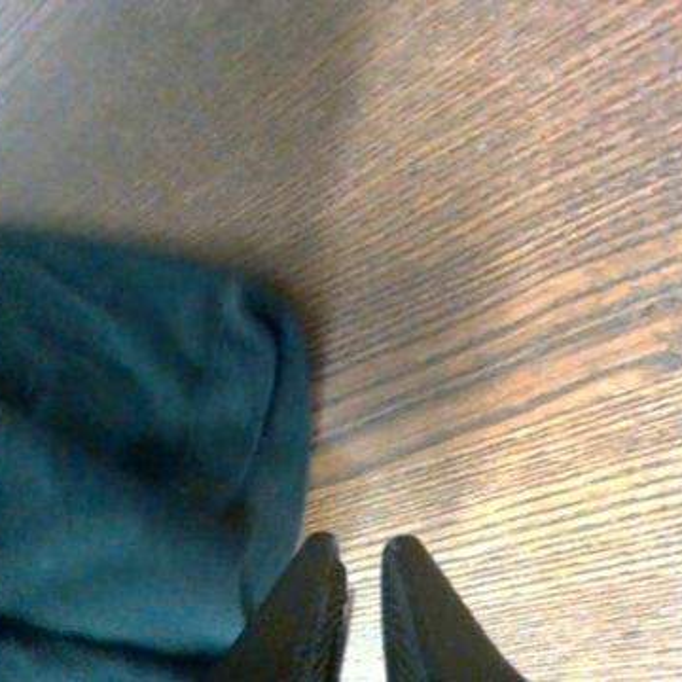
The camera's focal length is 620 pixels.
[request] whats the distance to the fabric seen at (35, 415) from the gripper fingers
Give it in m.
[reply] Around 0.168 metres
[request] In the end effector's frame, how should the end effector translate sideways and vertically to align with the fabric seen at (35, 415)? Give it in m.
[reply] Left by 0.116 metres, down by 0.044 metres
